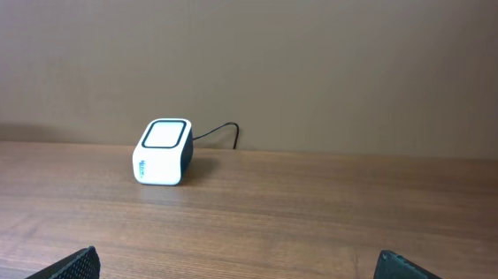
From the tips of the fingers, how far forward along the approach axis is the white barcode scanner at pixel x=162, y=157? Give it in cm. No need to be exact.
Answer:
37 centimetres ahead.
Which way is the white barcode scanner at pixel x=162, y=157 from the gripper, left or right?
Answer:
Left.
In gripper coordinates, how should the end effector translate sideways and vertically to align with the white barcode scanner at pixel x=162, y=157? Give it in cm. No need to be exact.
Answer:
You'd move 13 centimetres left and 13 centimetres down.
